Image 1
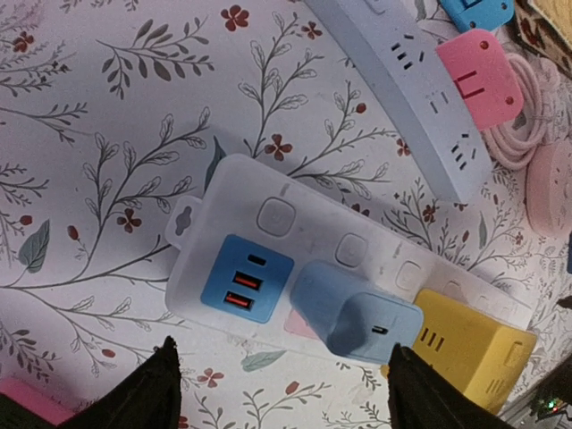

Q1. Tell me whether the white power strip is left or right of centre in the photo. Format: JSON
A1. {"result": "right"}

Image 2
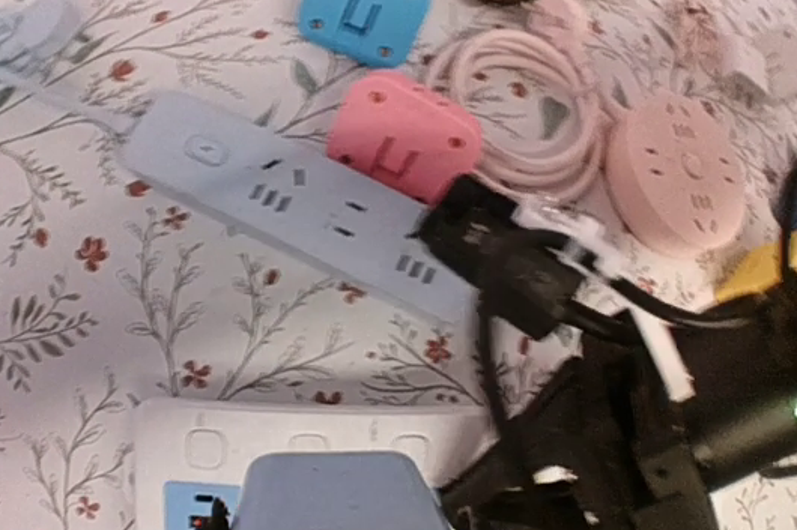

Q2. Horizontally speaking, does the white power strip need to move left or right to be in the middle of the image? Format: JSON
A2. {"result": "right"}

